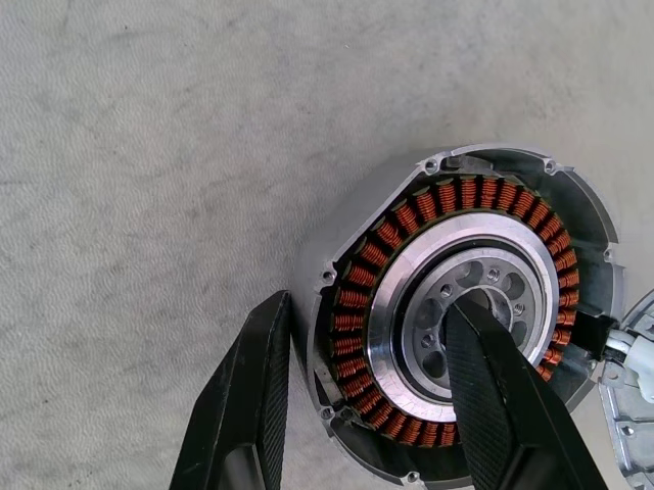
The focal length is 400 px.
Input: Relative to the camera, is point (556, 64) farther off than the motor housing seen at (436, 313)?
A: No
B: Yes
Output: B
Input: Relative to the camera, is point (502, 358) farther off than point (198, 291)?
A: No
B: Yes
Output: A
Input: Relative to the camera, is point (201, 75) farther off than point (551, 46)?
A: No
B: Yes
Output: A
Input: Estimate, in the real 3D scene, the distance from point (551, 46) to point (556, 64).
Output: 0.7 centimetres
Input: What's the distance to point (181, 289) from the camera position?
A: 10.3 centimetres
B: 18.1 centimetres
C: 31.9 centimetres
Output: A
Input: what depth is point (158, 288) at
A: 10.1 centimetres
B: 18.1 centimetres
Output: A
